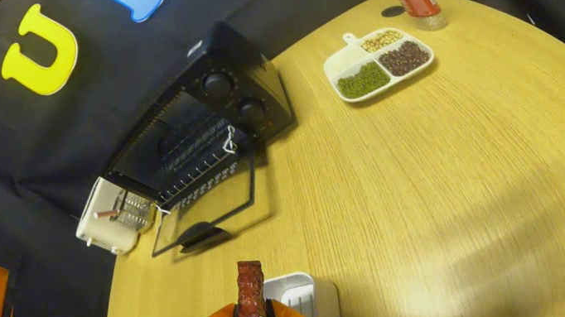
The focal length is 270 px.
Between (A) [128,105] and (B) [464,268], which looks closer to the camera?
(B) [464,268]

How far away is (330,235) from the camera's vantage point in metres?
0.260

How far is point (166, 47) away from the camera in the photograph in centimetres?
56.2

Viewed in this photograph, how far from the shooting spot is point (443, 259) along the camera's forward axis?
171 mm

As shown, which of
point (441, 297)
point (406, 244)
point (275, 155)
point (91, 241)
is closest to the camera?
point (441, 297)

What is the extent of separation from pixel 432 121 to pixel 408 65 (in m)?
0.096

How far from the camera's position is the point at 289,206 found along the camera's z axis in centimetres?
32.0

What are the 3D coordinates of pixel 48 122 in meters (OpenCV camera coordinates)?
(-0.758, -0.175, 0.621)

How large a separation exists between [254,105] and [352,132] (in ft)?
0.425

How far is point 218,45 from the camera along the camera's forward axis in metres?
0.307

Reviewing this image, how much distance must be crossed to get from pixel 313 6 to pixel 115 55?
0.505 meters

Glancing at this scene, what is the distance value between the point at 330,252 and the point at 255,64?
1.035ft

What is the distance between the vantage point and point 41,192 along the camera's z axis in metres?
0.795

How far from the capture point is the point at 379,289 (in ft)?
0.627

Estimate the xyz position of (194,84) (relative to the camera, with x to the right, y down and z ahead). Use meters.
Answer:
(-0.105, -0.107, 0.304)

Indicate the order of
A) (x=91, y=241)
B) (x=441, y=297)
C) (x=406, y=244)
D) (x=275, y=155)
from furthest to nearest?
(x=91, y=241), (x=275, y=155), (x=406, y=244), (x=441, y=297)

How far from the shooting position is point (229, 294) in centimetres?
30.3

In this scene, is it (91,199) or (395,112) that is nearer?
(395,112)

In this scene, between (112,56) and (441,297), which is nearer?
(441,297)

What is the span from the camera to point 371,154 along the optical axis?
281mm

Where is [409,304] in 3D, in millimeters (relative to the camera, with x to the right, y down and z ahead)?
(108, 126, 165)

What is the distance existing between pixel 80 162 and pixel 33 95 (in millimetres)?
347

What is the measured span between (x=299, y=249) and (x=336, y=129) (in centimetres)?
17.4
